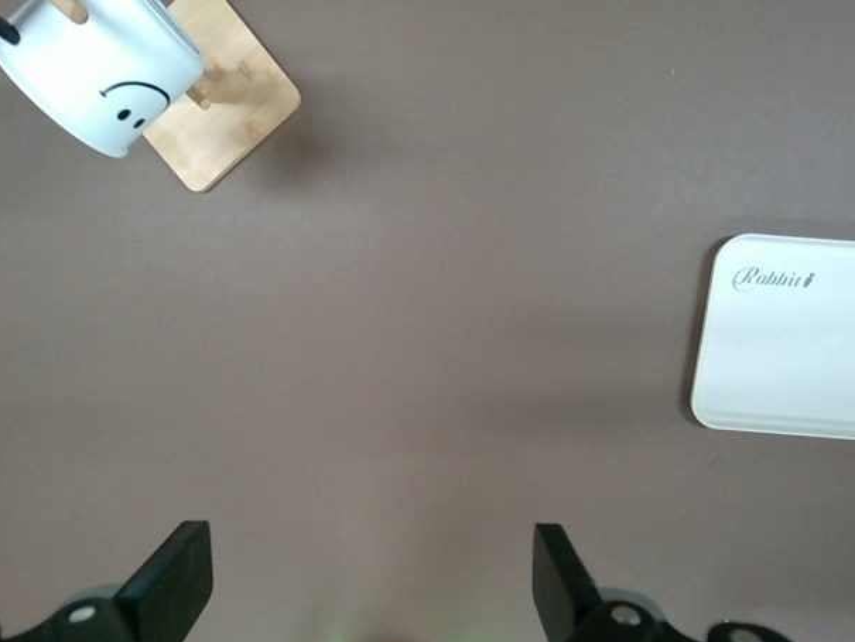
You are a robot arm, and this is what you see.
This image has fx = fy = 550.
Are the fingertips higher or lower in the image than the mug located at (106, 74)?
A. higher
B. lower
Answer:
B. lower
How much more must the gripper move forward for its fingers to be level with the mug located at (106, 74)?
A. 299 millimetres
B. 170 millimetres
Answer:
B. 170 millimetres
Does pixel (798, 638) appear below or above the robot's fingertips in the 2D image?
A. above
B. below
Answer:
B. below
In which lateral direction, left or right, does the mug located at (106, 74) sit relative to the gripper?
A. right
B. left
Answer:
B. left
